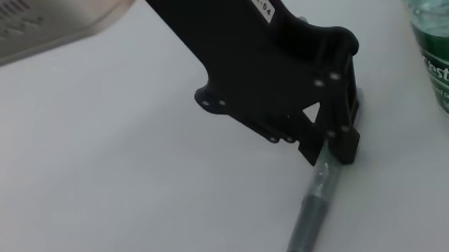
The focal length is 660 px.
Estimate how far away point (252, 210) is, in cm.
35.8
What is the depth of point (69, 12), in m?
0.20
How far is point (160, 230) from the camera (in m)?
0.38
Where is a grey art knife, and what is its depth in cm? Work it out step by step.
Pixel: (310, 213)
Opposite edges: (303, 199), (328, 208)
Apparent span = √((328 − 303)² + (208 − 199)²) = 27 px
Actual span ≈ 1.3 cm
Depth = focal length × actual span ÷ apparent span = 660 × 1.3 ÷ 27 = 31.8 cm
